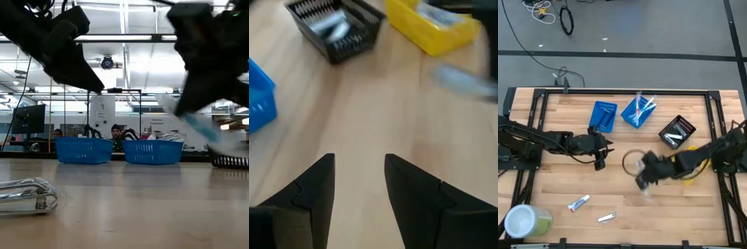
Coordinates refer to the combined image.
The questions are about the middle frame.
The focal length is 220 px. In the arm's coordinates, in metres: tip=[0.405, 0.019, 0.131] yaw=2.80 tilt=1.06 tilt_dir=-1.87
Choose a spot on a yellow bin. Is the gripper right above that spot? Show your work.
Yellow bin: pixel (432, 27)
Going straight down, the gripper lands at: (363, 239)
Error right in the picture ≈ 0.111 m
Error up in the picture ≈ 0.245 m
Picture right, in the arm's axes = (cos(yaw), sin(yaw)) = (cos(2.80), sin(2.80)) = (-0.942, 0.335)
Picture up, in the arm's axes = (-sin(yaw), cos(yaw)) = (-0.335, -0.942)
Move = error right * picture right + error up * picture up = 0.111 * (-0.942, 0.335) + 0.245 * (-0.335, -0.942) = (-0.187, -0.194) m
New position = tip + move = (0.405, 0.019) + (-0.187, -0.194) = (0.218, -0.175) m
Length of the move = sqrt((-0.187)^2 + (-0.194)^2) = 0.269 m
Lined up (within 0.02 m)? 0.269 >= 0.02, so no
